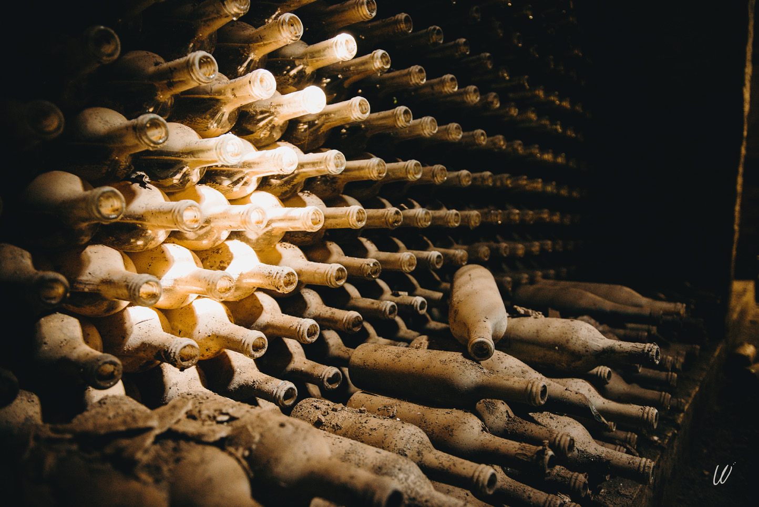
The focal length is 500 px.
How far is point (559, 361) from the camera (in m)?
0.898
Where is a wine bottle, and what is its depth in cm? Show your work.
Pixel: (396, 442)
Edge pixels: (298, 402), (494, 483)
Apparent size = √((494 − 298)² + (483 − 402)²) = 212 px
True size ≈ 26.7 cm
Distance from the camera = focal length × true size / apparent size = 500 × 26.7 / 212 = 63.0 cm
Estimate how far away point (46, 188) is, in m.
0.514
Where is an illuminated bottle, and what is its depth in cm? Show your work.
Pixel: (154, 81)
Edge pixels: (102, 92), (216, 66)
Apparent size = √((216 − 102)² + (92 − 66)²) = 117 px
True size ≈ 13.1 cm
Distance from the camera = focal length × true size / apparent size = 500 × 13.1 / 117 = 56.0 cm
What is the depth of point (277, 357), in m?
0.771
